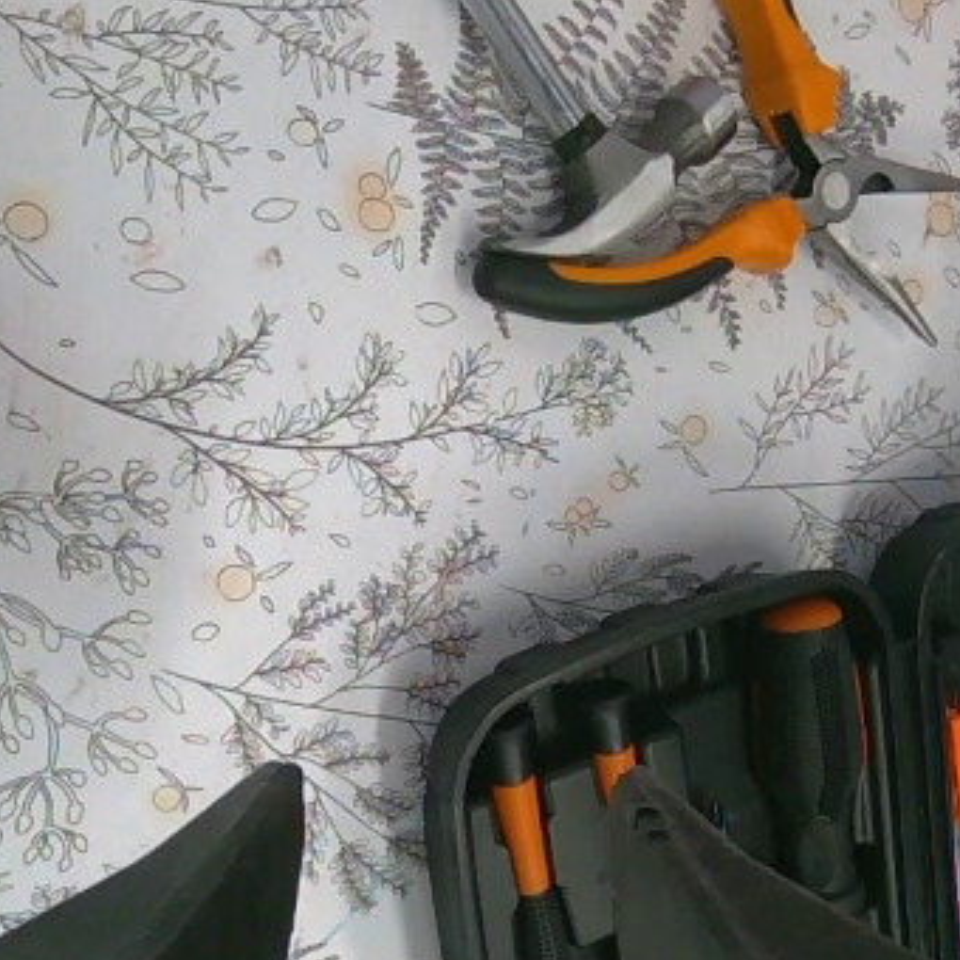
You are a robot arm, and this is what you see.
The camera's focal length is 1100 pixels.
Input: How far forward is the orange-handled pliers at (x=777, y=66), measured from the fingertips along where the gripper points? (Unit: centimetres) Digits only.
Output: 21.1
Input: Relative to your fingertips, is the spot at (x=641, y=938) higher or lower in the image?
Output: lower
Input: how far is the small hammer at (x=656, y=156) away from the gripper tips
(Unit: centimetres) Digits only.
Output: 18.7
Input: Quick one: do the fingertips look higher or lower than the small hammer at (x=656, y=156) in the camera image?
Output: lower
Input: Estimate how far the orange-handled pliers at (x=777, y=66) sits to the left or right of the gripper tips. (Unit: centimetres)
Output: 8.1 to the right
